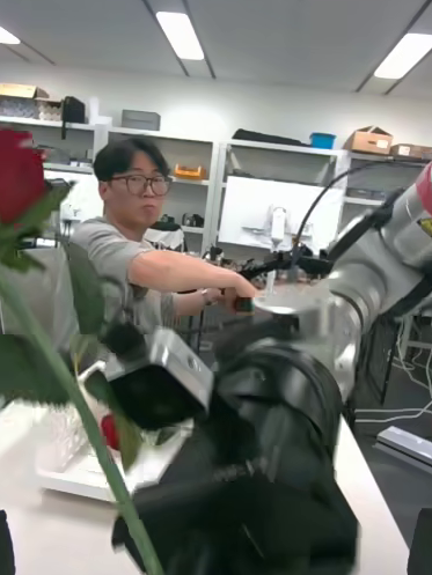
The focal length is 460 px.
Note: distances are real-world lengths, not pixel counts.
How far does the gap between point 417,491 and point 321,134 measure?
4429 mm

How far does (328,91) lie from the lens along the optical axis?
5456mm

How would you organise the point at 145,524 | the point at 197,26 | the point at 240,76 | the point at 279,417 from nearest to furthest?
the point at 145,524
the point at 279,417
the point at 197,26
the point at 240,76

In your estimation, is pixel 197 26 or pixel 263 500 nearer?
pixel 263 500

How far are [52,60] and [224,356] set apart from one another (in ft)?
20.744

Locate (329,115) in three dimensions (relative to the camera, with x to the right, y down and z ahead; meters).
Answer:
(1.362, -2.072, 5.482)

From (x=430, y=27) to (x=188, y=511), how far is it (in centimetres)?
466.2

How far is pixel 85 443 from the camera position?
2.645 feet

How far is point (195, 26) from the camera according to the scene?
13.967 feet

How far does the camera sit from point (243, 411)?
250 millimetres

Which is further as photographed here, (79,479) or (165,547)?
(79,479)

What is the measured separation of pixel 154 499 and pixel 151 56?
5584 mm

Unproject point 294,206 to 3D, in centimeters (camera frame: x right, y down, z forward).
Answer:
(47.7, -49.0, 276.6)

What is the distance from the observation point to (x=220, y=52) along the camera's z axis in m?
4.784

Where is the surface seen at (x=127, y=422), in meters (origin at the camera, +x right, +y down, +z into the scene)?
(-0.044, 0.069, 0.228)

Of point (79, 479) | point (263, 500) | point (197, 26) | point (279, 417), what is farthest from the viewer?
point (197, 26)

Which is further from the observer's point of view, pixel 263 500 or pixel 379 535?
pixel 379 535

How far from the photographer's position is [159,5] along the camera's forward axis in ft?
12.853

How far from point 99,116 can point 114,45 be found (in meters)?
1.028

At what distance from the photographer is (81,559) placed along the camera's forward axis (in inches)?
21.86

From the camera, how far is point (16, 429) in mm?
831

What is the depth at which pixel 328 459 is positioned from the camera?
0.241 m

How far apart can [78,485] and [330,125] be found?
5569 millimetres
